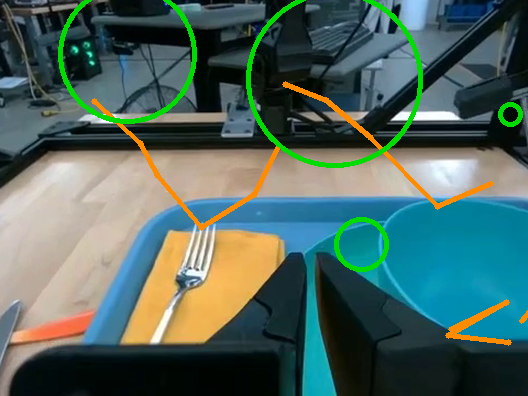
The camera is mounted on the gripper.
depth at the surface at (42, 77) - 3830 millimeters
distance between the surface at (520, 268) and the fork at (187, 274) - 260 millimeters
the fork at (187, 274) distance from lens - 310 millimeters
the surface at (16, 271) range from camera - 334 millimeters
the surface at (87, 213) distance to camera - 418 millimeters
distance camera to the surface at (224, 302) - 284 millimeters
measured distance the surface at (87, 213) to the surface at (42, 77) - 4240 millimeters
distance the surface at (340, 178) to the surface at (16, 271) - 372 millimeters
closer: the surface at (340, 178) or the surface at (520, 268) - the surface at (520, 268)
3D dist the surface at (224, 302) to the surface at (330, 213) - 159 millimeters
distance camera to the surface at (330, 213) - 384 millimeters
